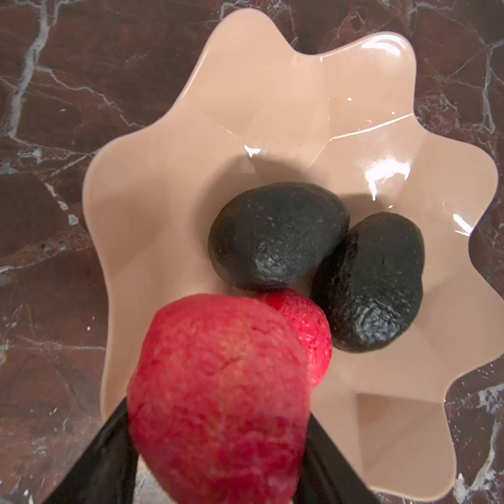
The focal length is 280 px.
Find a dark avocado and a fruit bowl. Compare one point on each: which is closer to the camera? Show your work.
Dark avocado: pixel (280, 226), depth ≈ 14.6 cm
Fruit bowl: pixel (274, 114), depth ≈ 17.4 cm
Comparison: 14.6 < 17.4
Closer: dark avocado
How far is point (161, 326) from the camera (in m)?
0.08
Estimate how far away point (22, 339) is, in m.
0.16
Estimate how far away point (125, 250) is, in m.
0.13
